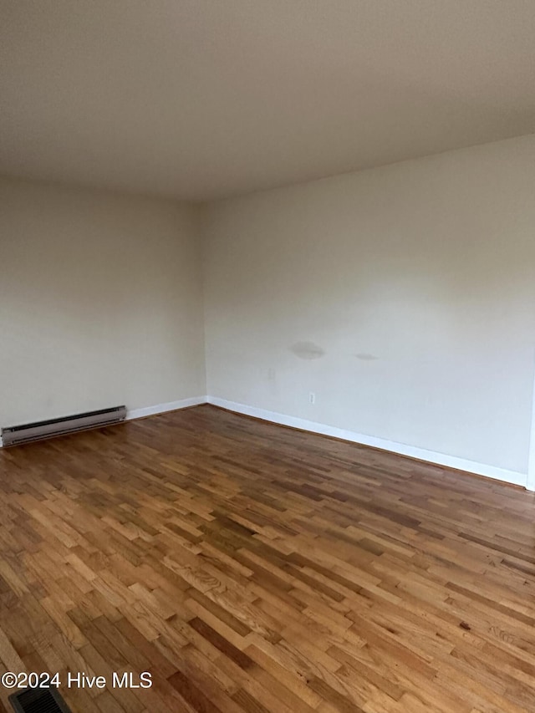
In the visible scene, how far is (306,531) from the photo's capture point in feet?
9.08

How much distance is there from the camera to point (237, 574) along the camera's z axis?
235cm

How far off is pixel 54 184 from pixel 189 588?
3.89 m

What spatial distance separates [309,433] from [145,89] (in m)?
3.33

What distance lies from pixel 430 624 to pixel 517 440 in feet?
6.00

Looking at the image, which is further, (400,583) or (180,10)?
(400,583)

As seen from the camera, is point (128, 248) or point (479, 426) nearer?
point (479, 426)

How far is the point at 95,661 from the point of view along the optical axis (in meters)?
1.81

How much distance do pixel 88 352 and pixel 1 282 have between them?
104 cm

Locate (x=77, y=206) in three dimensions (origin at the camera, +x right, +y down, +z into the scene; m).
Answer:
(-1.90, -1.50, 4.62)

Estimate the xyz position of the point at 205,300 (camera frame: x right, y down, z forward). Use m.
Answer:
(-0.77, -0.70, 5.76)

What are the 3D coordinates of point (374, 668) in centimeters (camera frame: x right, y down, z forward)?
(41, 119, 176)

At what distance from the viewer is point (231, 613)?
2.07m

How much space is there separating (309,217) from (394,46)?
257cm

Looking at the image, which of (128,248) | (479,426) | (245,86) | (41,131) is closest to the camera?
(245,86)

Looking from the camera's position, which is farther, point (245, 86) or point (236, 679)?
point (245, 86)

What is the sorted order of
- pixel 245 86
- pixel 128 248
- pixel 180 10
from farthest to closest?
pixel 128 248 → pixel 245 86 → pixel 180 10

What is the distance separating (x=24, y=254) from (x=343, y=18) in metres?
3.68

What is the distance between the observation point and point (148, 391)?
5.37 metres

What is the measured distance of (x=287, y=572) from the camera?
2363 mm

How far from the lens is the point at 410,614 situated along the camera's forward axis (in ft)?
6.76

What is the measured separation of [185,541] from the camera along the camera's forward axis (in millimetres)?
2664

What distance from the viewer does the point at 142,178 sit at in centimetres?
418
